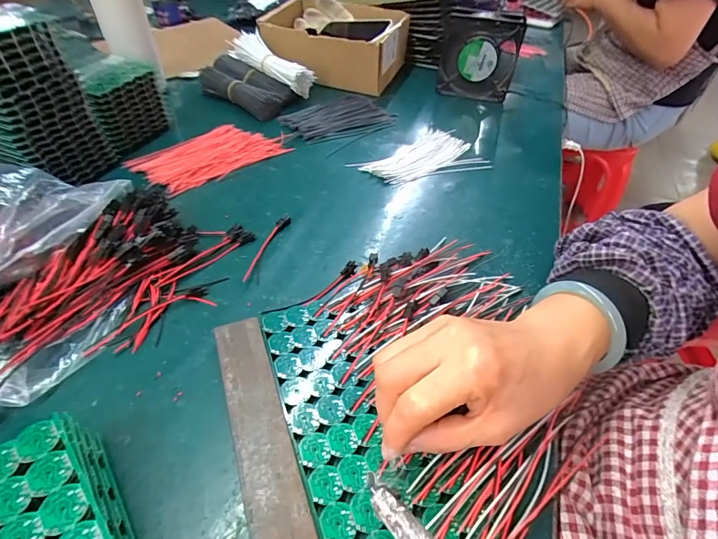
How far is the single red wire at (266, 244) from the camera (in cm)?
39.7
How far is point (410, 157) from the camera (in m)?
0.519
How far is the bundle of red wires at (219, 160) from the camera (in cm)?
51.3
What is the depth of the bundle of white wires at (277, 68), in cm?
65.6
